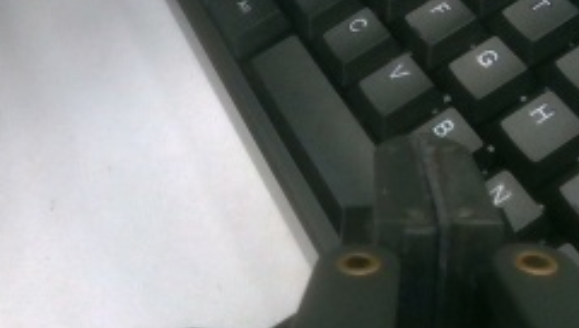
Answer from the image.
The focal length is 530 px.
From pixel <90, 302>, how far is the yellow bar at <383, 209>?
There isn't a yellow bar in this view.
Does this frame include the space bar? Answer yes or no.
yes
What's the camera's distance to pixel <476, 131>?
approx. 11.4cm
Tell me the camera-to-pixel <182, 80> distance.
approx. 16.7cm
